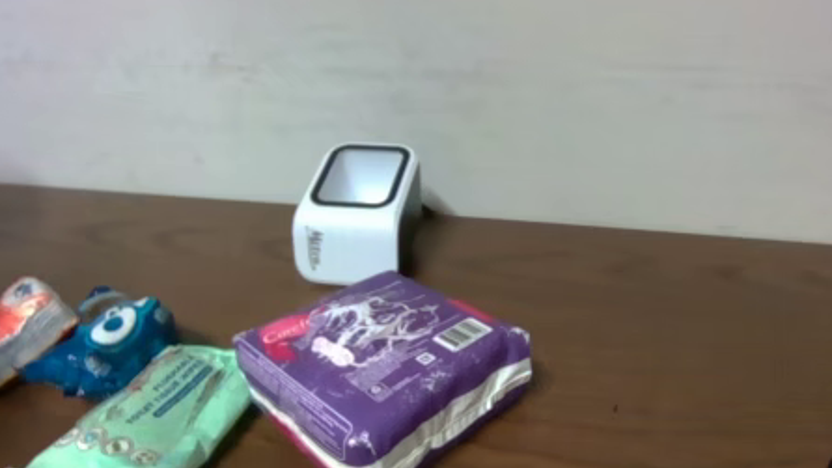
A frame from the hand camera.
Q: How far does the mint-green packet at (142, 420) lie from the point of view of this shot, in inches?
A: Depth: 12.6in.
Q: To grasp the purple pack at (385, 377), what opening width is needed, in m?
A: Looks like 0.118m.
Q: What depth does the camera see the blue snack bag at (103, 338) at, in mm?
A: I'd estimate 346mm.
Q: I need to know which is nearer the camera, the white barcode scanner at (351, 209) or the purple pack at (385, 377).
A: The closer one is the purple pack.
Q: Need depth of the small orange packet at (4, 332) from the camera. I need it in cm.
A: Looks like 37.3cm.
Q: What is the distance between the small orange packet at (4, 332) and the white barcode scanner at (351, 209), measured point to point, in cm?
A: About 23.6cm.
